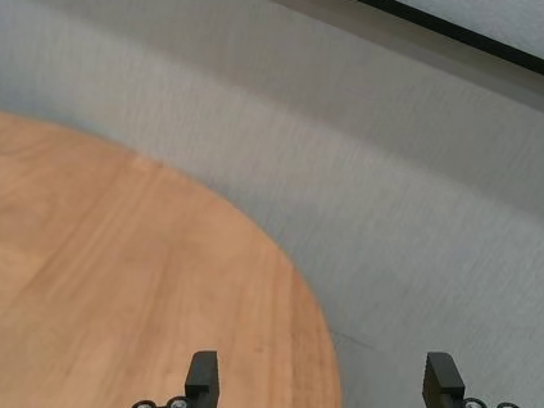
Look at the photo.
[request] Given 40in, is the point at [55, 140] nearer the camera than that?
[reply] yes
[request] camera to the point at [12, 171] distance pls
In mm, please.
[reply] approximately 482mm
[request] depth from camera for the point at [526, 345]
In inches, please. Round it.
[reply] approximately 22in
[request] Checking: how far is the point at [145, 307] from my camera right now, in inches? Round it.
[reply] approximately 15in
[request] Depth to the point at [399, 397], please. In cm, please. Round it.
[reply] approximately 62cm
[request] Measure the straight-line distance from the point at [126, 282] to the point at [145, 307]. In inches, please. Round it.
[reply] approximately 1in
